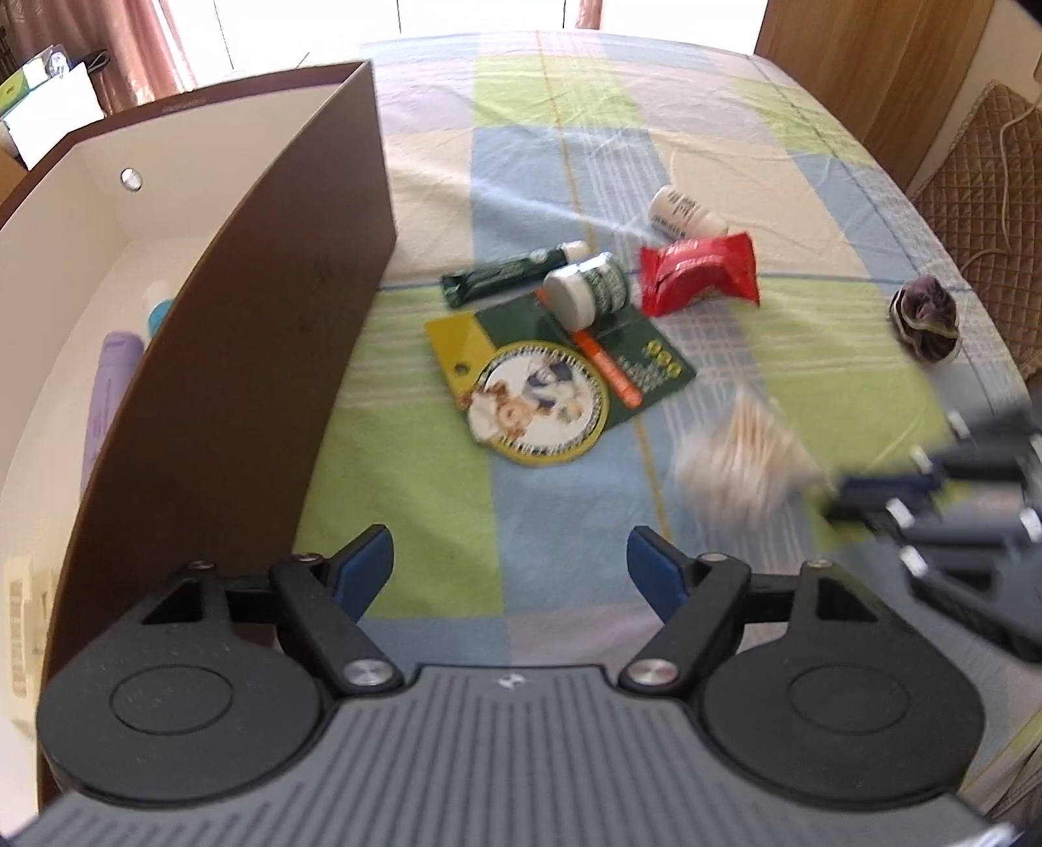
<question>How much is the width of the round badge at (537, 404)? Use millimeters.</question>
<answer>approx. 63 millimeters</answer>
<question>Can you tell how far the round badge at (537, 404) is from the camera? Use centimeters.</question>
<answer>approx. 22.7 centimeters</answer>
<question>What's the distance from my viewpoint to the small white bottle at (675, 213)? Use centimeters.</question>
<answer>approx. 26.8 centimeters</answer>
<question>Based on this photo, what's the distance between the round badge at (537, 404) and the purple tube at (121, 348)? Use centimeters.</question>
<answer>approx. 23.6 centimeters</answer>
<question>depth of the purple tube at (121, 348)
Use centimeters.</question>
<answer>approx. 20.8 centimeters</answer>
